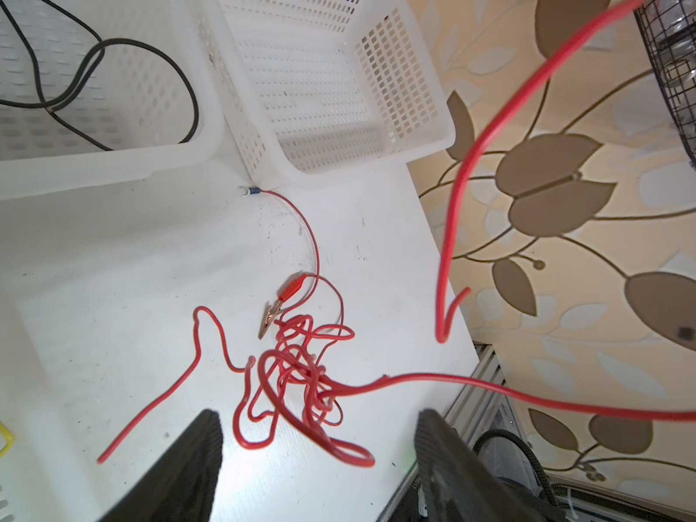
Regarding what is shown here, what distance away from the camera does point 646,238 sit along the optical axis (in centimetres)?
44.5

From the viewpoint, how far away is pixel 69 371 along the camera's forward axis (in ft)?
0.636

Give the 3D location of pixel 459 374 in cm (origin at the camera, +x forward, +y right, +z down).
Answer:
(52.9, 19.1, 18.5)

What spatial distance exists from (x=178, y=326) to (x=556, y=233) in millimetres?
561

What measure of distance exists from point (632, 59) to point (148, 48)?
0.548 metres

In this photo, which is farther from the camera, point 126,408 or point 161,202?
point 161,202

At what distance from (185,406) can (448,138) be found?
0.454m

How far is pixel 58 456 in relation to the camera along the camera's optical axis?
11.7 centimetres

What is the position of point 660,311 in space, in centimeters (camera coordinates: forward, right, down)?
(45.9, 44.1, 6.7)

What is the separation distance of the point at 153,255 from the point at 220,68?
0.523 ft

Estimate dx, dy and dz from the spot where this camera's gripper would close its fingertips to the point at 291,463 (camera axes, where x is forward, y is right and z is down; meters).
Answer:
(0.201, -0.050, 0.144)

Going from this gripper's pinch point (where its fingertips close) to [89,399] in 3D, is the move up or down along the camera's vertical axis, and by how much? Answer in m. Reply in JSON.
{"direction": "down", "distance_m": 0.046}

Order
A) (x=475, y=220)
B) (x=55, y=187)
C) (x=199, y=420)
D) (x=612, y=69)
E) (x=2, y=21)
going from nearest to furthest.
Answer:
(x=199, y=420) → (x=55, y=187) → (x=2, y=21) → (x=612, y=69) → (x=475, y=220)

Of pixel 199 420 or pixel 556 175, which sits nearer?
pixel 199 420

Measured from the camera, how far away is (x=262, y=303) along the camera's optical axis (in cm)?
30.7

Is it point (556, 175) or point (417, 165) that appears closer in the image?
point (556, 175)

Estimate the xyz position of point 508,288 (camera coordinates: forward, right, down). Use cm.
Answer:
(58.0, 29.9, 4.9)

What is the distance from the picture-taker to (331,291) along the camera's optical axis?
37.4cm

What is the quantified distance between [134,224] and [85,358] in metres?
0.107

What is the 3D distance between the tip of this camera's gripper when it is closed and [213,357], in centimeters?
20.9

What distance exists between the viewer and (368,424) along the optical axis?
14.62 inches

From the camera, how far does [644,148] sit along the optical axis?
420 mm

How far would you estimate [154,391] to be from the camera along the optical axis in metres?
0.227

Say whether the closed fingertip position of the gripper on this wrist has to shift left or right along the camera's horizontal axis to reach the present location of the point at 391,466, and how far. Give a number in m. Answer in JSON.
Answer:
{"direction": "right", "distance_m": 0.064}

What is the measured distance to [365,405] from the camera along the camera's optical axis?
37.4 centimetres

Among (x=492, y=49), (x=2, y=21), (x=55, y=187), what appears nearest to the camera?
(x=55, y=187)

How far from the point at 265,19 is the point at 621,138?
496 mm
